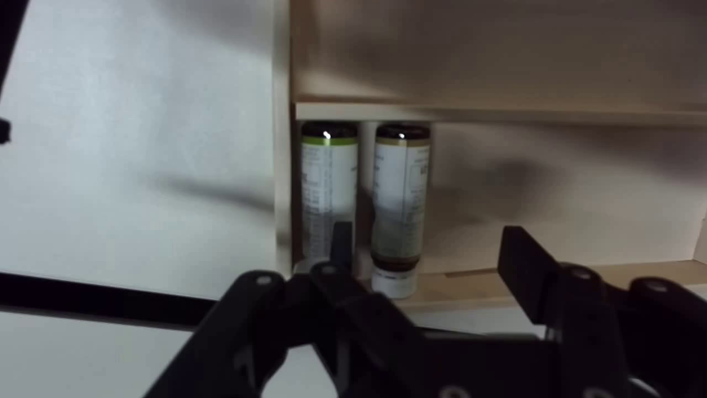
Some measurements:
Along the camera's viewing axis, point (606, 185) is 22 centimetres out.
The distance from the thin slat at (497, 115) to point (452, 258) is 8 centimetres.
Along the camera's viewing axis, the outer wall at (469, 289) is 21 centimetres out.
The tan-banded bottle at (402, 193) sits 18 centimetres from the camera.
The tan-banded bottle at (402, 193) and the outer wall at (469, 289) are 7 centimetres apart.
The thin slat at (497, 115) sits 19 centimetres from the camera.
The direct distance between the green-banded bottle at (329, 187) and point (425, 294) works out to 8 centimetres.
distance from point (616, 281) to point (606, 185) is roughly 6 centimetres
